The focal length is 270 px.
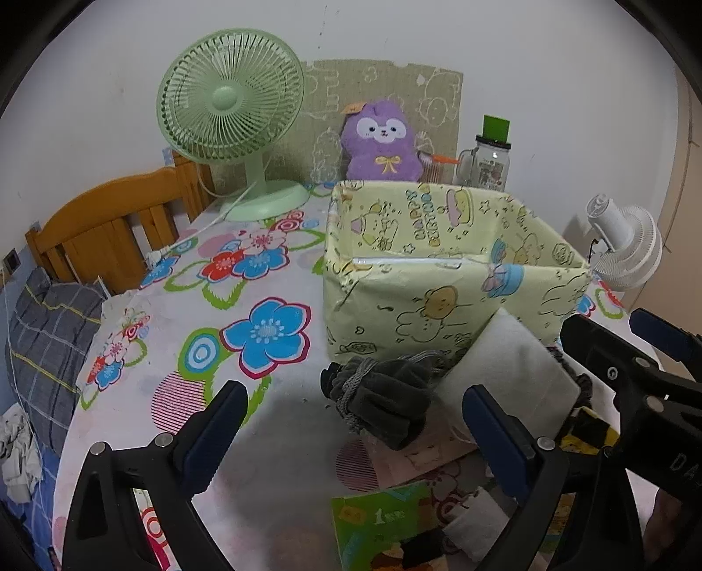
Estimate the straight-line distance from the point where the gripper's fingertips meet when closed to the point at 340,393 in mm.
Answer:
15

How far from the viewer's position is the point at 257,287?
282 mm

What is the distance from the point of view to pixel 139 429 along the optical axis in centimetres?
15.2

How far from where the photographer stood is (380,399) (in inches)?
4.96

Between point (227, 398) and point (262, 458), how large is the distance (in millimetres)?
90

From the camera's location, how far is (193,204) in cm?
50.3

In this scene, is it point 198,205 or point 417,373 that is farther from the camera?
point 198,205

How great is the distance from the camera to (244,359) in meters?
0.211

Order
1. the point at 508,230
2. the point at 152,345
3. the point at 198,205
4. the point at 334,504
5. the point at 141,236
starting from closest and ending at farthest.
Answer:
the point at 334,504 < the point at 152,345 < the point at 508,230 < the point at 198,205 < the point at 141,236

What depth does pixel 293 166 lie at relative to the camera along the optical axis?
0.525 m

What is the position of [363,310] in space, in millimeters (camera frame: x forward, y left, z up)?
(144, -5, -2)

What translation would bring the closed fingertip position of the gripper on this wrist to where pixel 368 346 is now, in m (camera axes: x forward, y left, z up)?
(0.038, -0.009, 0.010)

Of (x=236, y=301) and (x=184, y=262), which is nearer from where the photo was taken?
(x=236, y=301)

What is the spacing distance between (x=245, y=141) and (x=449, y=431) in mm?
407

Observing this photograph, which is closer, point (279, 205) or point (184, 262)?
point (184, 262)

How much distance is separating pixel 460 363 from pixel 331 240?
10.6 cm

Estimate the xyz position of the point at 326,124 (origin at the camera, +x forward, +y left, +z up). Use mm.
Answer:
(465, 57, 378)

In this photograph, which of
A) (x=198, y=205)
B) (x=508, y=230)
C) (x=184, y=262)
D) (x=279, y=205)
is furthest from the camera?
(x=198, y=205)

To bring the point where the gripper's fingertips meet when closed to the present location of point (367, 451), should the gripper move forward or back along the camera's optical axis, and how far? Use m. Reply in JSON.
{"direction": "forward", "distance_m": 0.028}

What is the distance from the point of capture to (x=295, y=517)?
124mm

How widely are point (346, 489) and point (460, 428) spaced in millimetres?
80

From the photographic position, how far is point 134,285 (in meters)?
0.647

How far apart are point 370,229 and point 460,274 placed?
15.6 cm

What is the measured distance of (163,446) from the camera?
0.195 ft

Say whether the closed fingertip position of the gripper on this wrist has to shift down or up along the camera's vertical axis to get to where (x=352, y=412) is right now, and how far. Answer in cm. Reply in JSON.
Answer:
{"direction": "down", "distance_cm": 1.9}

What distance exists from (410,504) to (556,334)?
17.6 cm

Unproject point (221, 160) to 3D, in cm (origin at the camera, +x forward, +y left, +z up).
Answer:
(32.2, 19.7, 21.6)
